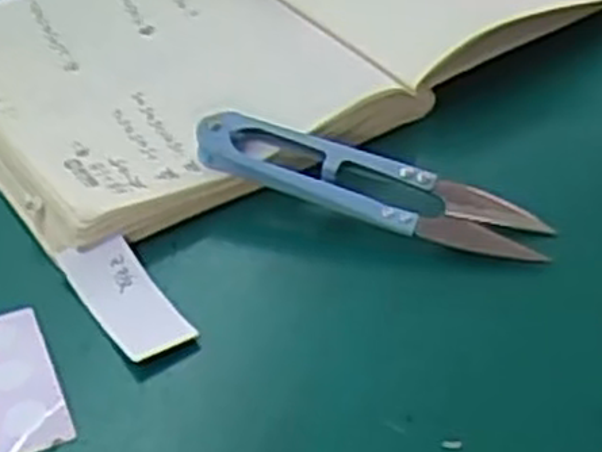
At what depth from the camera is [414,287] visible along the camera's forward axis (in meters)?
0.27

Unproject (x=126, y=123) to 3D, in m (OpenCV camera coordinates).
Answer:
(-0.054, -0.032, 0.308)

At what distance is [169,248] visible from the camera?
0.917 feet

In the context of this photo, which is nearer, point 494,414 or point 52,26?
point 494,414

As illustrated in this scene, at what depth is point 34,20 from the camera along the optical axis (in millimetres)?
346

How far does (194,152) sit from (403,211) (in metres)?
0.07

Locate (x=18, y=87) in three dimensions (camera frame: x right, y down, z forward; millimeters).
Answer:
(-91, -45, 319)

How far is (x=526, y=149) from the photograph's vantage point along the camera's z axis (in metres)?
0.31

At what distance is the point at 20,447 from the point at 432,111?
17.1 centimetres

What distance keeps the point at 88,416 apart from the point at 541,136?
0.17 metres

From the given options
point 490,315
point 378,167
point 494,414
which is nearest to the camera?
point 494,414

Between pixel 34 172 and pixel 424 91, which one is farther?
pixel 424 91

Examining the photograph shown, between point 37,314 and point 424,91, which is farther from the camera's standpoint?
point 424,91

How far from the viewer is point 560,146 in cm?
31.2

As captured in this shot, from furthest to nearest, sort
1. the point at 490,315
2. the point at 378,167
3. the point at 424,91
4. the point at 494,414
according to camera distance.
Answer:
the point at 424,91
the point at 378,167
the point at 490,315
the point at 494,414

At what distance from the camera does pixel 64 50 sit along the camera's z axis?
1.099 feet

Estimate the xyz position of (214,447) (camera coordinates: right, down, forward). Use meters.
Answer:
(-0.020, 0.050, 0.228)

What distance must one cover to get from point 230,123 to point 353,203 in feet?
0.15

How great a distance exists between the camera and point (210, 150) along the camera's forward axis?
286 mm

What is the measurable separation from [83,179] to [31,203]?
0.02 meters

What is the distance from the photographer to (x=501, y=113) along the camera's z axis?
32.6 cm

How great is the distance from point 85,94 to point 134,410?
12.3cm

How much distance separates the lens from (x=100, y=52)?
333mm
